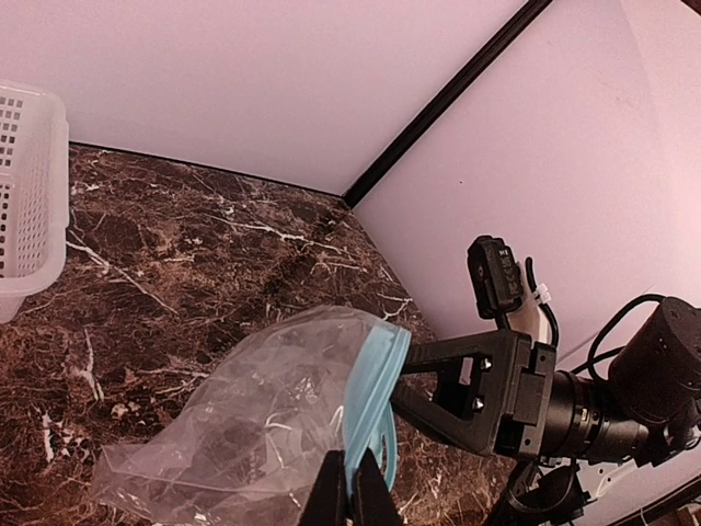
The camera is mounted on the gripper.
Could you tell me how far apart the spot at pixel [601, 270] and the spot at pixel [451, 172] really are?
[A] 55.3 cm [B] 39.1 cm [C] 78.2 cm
[B] 39.1 cm
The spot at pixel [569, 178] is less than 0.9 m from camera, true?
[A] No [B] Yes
[B] Yes
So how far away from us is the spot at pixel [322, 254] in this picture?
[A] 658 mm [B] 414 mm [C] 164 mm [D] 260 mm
[A] 658 mm
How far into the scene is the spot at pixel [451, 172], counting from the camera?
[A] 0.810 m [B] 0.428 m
[A] 0.810 m
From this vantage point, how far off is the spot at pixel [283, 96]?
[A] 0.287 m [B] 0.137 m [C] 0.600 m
[C] 0.600 m
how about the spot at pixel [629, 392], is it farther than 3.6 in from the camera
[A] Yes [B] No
[A] Yes
